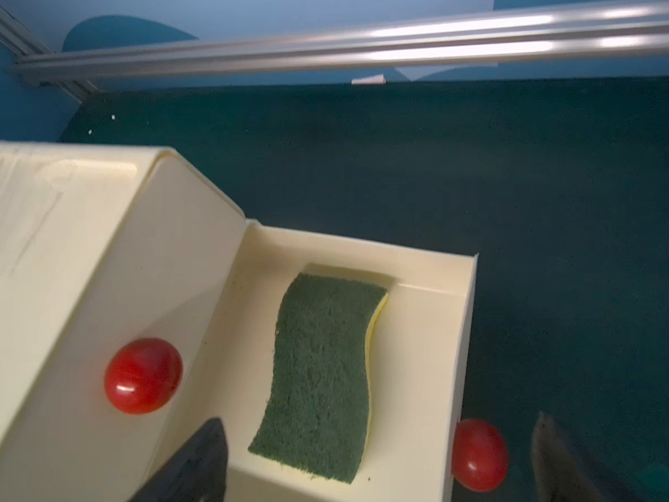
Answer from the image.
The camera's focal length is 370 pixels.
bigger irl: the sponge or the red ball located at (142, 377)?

sponge

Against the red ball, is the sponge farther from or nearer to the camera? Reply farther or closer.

farther

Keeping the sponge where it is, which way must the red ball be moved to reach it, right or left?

right

